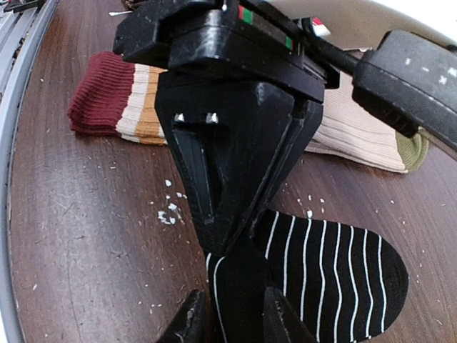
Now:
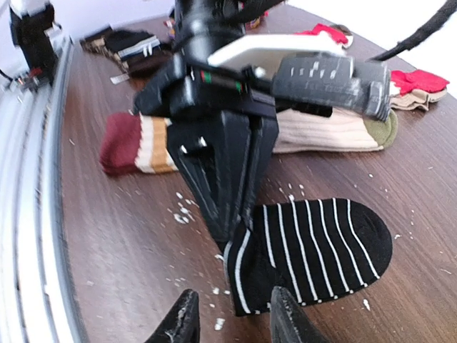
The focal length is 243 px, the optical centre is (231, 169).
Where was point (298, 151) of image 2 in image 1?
[323, 153]
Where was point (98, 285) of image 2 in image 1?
[45, 292]
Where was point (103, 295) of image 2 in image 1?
[51, 307]
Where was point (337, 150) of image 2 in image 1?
[364, 163]
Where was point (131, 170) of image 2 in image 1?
[107, 133]
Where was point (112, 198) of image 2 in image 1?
[76, 169]
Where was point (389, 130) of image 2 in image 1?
[418, 154]
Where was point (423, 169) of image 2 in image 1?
[437, 205]
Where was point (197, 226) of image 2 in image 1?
[186, 232]
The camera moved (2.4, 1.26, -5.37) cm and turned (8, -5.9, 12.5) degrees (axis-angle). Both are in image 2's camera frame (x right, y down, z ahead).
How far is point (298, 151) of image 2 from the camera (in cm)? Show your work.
Match in image 1: (323, 153)
Lens distortion: too large to triangulate
Estimated depth ≈ 22.8 cm
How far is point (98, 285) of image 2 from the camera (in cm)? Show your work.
Match in image 1: (45, 292)
Lens distortion: too large to triangulate
Estimated depth ≈ 13.9 cm
